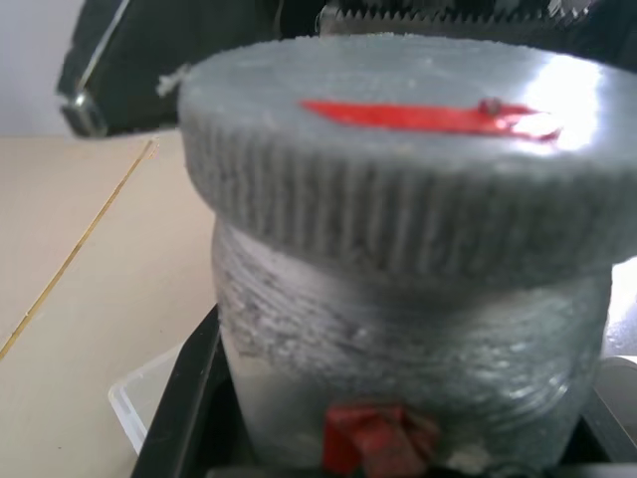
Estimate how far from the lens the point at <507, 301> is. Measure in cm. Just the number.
5.2
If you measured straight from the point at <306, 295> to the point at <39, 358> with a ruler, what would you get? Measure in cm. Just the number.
29.1
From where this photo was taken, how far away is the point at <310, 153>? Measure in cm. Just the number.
4.6
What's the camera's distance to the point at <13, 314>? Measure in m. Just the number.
0.300
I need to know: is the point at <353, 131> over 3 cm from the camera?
Yes
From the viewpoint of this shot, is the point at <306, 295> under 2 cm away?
No
